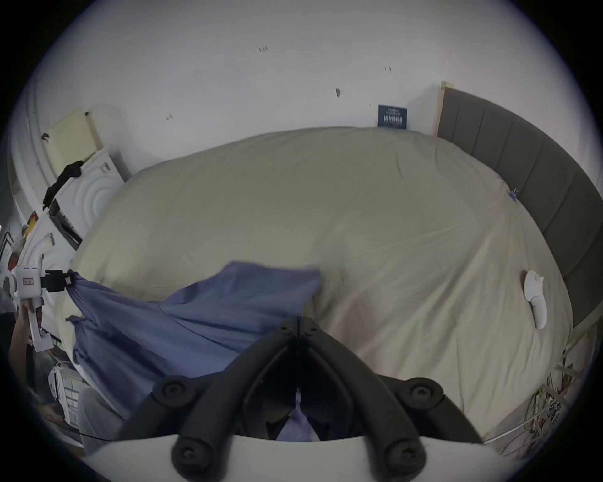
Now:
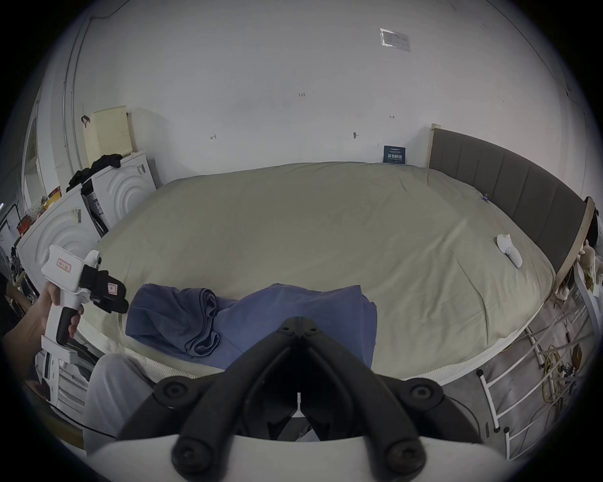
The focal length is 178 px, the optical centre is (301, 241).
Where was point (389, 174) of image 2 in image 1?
[382, 146]
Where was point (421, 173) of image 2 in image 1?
[427, 145]
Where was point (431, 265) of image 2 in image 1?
[403, 361]
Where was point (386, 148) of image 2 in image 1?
[382, 108]
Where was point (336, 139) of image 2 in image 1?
[314, 99]
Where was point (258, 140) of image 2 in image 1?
[217, 112]
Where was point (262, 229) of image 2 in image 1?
[172, 264]
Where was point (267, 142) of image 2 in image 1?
[228, 113]
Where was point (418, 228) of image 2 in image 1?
[407, 265]
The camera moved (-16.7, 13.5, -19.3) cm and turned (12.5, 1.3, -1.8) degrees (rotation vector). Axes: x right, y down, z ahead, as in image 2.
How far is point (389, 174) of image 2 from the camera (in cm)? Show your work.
Match in image 1: (382, 146)
Lens distortion: too large to triangulate
Depth by eye ≈ 82.4 cm
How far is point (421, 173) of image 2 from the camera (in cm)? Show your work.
Match in image 1: (427, 145)
Lens distortion: too large to triangulate
Depth by eye ≈ 85.2 cm
